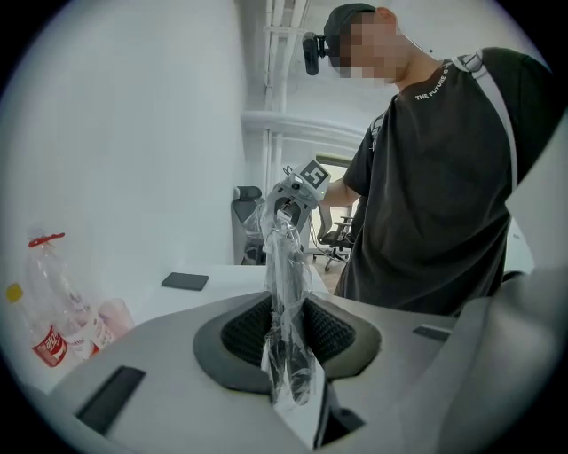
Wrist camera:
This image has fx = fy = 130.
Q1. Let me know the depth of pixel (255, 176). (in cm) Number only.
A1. 207.9

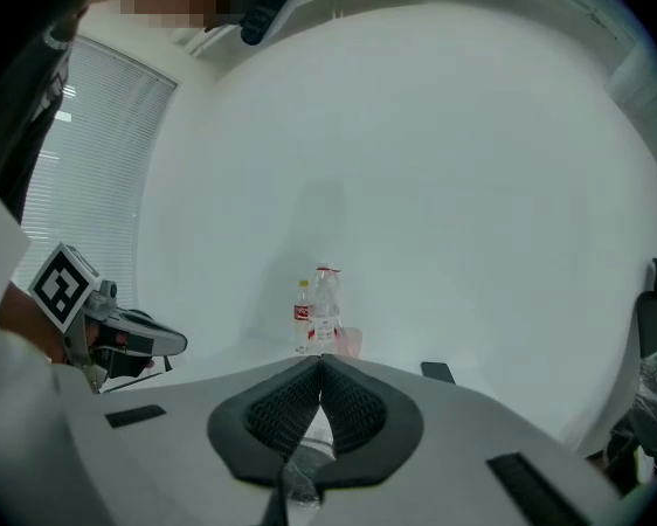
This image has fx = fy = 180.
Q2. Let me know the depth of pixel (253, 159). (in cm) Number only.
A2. 66.6

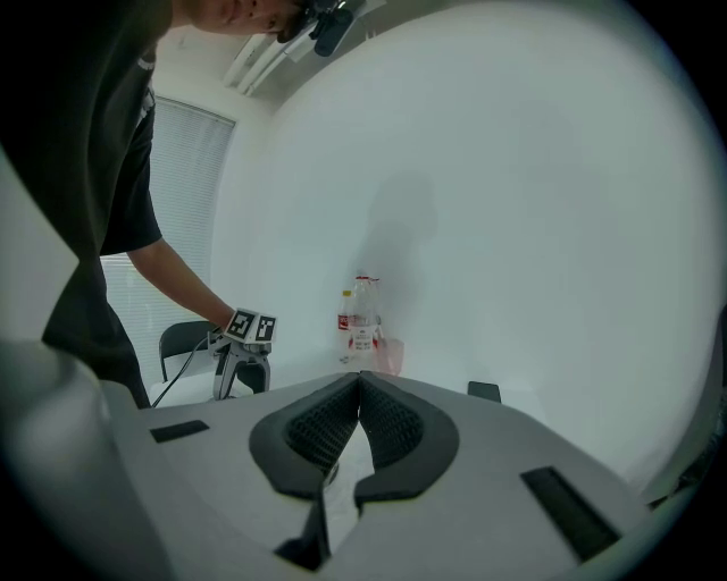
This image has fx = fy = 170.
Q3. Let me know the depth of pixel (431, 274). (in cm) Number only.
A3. 43.4

